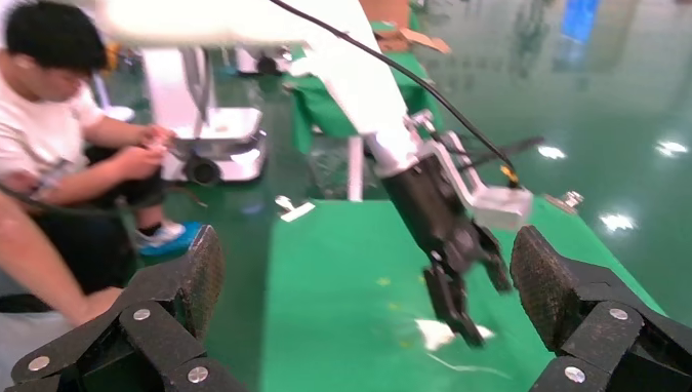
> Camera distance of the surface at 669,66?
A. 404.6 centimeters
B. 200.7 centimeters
A
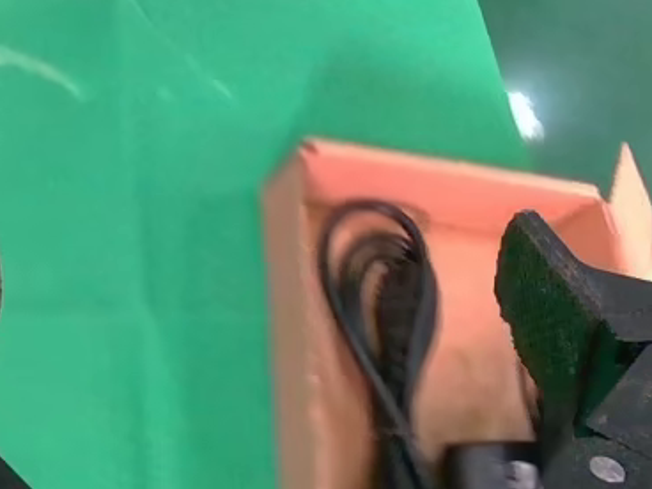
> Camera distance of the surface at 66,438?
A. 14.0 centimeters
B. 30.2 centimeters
B
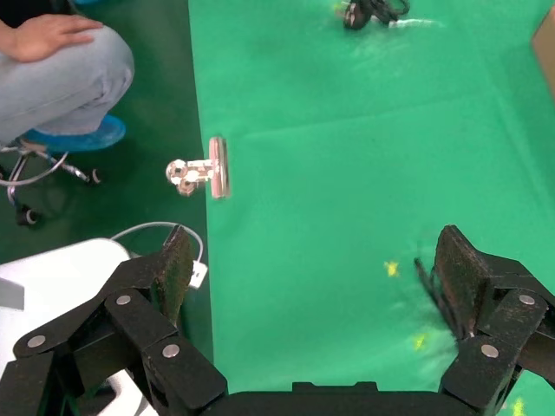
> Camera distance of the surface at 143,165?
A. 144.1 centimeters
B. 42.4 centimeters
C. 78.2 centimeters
A
